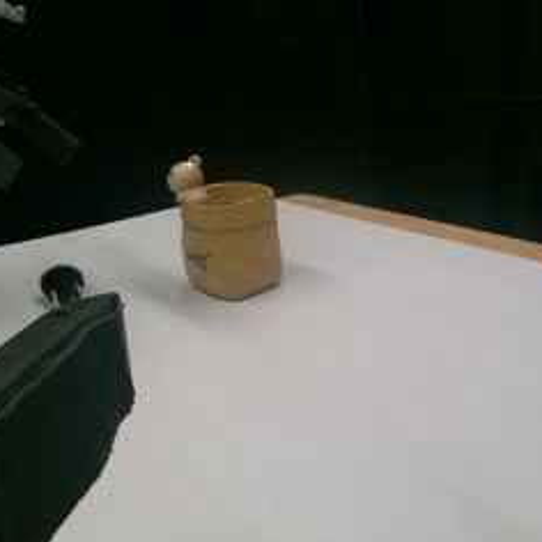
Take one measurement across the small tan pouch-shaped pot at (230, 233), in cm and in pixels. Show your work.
True size: about 7.5 cm
Edge pixels: (182, 246), (275, 235)
Size in pixels = sqrt((275 - 182)^2 + (246 - 235)^2) = 94 px
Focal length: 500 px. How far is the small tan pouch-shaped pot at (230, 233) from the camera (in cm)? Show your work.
Distance = focal length * true size / size in pixels = 500 * 7.5 / 94 = 39.9 cm
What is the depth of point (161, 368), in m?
0.306
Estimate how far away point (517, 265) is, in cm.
42.8
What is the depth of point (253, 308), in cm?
37.6
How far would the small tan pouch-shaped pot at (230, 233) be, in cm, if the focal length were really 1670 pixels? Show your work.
Distance = focal length * true size / size in pixels = 1670 * 7.5 / 94 = 133.2 cm
